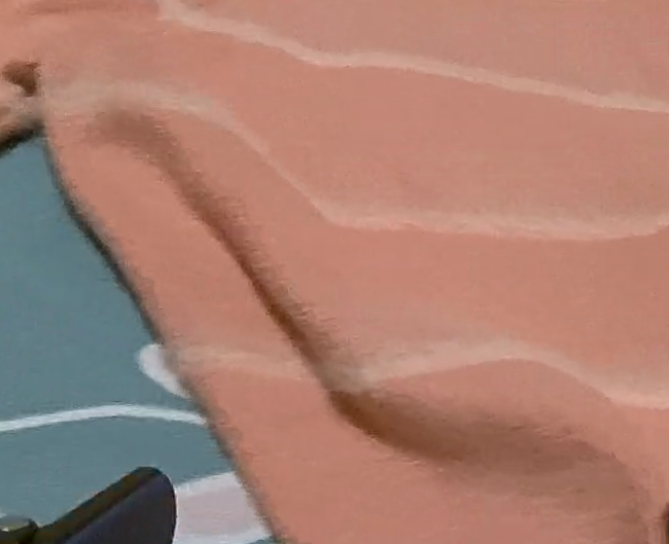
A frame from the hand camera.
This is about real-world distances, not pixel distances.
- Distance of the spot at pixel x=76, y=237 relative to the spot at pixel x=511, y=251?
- 14.5cm
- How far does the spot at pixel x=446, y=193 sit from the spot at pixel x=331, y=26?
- 10.4cm
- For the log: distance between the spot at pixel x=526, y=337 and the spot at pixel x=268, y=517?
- 9.9cm
